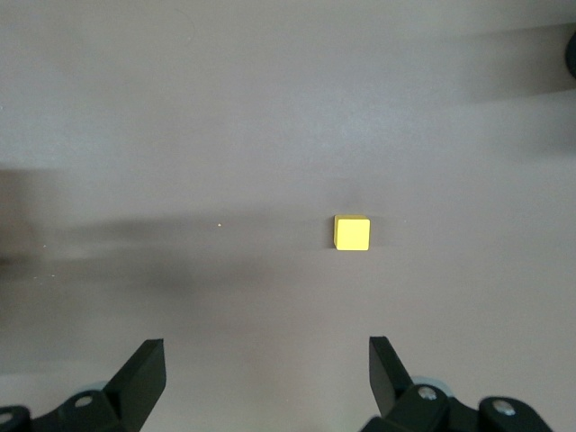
Guess how far the block is from the lens.
21.6 inches
i wonder if the block is wider than 5.6 inches
nope
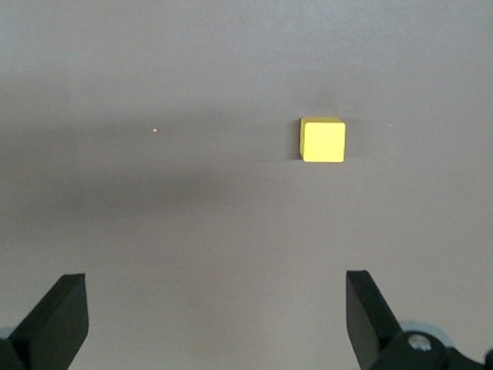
Guess how far the block is from the lens.
21.6 inches
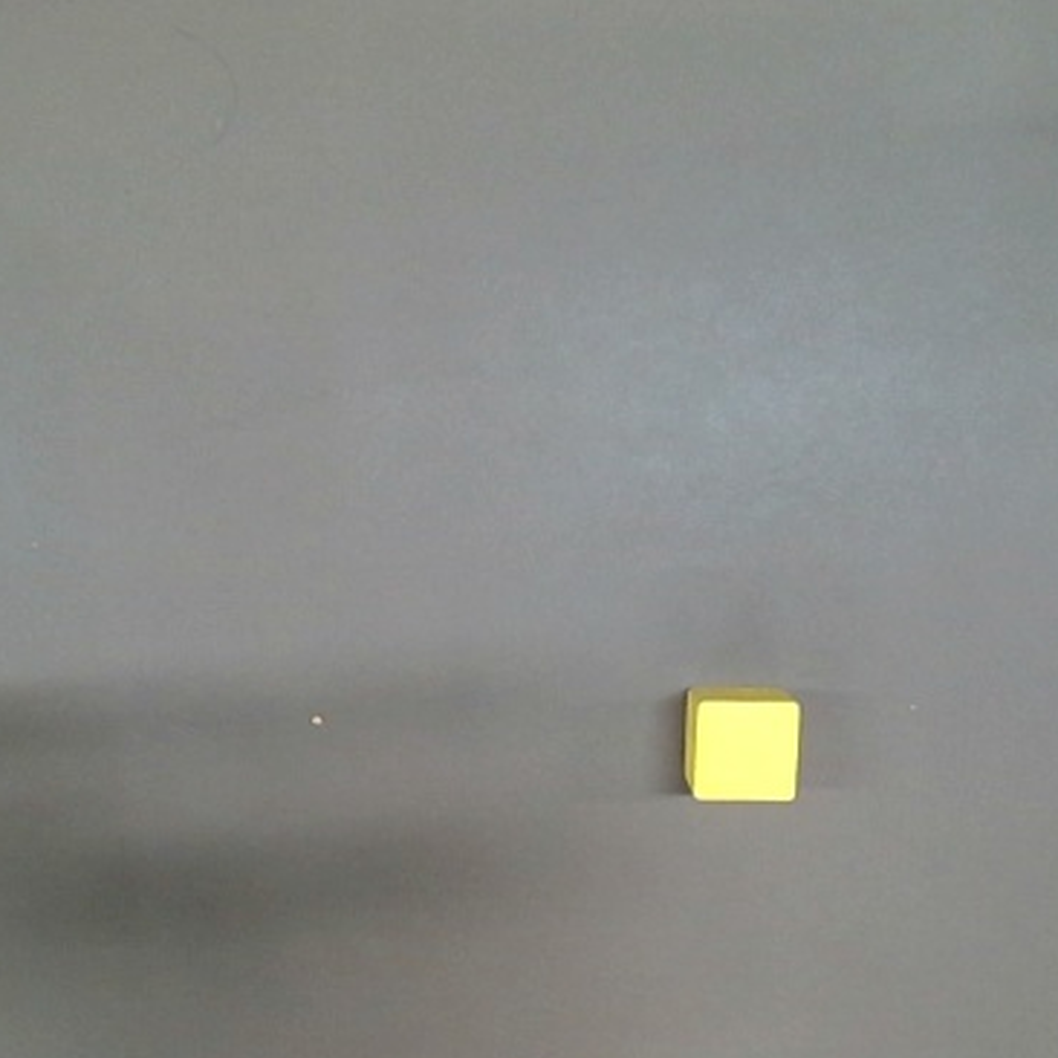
Guess how far the block is from the lens.
21.6 inches
